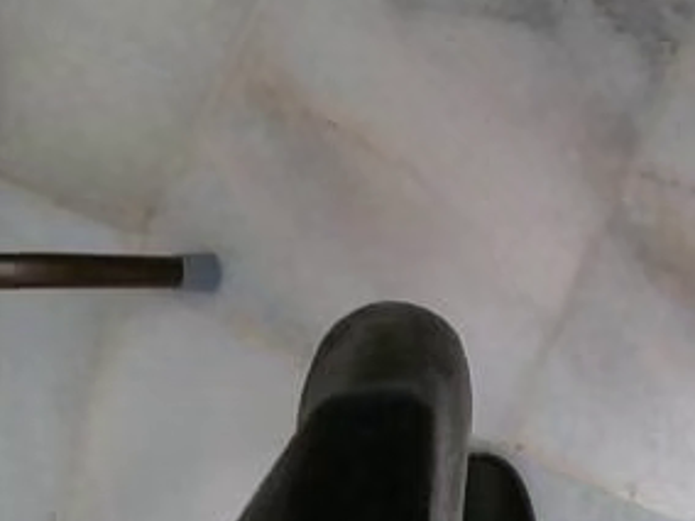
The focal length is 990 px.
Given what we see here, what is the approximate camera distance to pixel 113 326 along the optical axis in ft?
2.267

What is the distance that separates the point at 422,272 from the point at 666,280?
163 mm

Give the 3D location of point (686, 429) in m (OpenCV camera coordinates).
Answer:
(0.222, 0.111, 0.622)

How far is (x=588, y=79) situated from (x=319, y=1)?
0.192 meters

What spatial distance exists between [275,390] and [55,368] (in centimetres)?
15.0

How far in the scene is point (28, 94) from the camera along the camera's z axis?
0.722 m

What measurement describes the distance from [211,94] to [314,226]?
0.116 metres

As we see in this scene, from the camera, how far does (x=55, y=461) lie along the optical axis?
27.03 inches

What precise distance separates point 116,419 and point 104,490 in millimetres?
47

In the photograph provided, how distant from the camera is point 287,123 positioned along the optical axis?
2.261 feet

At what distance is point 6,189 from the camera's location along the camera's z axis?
71.6 cm

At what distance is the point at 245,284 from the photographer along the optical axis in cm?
68.0

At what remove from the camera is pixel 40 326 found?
0.699m

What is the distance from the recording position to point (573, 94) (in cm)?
65.9

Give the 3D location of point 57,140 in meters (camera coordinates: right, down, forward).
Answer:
(-0.195, -0.081, 0.714)

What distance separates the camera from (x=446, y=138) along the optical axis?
670mm

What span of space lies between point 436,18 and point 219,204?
0.194 metres

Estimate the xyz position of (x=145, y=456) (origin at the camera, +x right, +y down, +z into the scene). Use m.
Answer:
(-0.132, 0.131, 0.677)
